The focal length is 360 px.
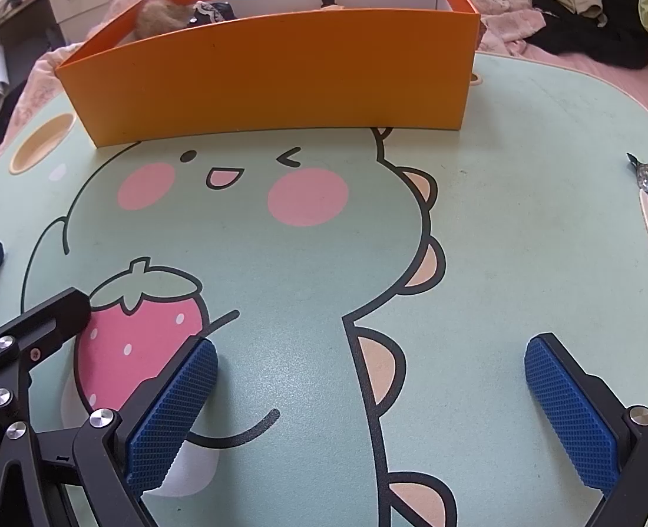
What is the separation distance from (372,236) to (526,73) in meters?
0.189

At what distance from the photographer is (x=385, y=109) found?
0.556 feet

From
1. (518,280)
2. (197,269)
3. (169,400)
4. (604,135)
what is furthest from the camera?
(604,135)

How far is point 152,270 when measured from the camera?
5.78 inches

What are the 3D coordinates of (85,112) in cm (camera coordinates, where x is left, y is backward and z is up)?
(15.8, -18.2, 9.1)

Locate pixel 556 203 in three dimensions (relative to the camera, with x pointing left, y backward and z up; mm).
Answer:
(-107, -142, 26)

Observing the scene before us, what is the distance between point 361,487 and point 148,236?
13.8cm

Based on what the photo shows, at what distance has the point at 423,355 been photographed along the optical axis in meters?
0.115

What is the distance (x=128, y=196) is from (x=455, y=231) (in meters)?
0.166

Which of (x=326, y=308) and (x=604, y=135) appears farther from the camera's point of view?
(x=604, y=135)

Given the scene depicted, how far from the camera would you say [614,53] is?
0.546 m

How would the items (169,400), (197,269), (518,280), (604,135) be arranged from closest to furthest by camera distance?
(169,400)
(518,280)
(197,269)
(604,135)

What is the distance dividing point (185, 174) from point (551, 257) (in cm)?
18.0

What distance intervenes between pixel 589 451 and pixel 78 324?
0.589 ft

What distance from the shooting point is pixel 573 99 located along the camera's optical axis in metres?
0.187

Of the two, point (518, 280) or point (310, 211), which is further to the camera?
point (310, 211)

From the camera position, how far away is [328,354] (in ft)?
0.392

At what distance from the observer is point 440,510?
86 mm

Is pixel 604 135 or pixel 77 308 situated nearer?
pixel 77 308

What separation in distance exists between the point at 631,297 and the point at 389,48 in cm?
15.2

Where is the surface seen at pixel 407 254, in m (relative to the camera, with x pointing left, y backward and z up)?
(-0.032, -0.137, 0.003)

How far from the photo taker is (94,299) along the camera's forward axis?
14.1 cm

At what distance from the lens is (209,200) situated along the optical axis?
0.545 ft
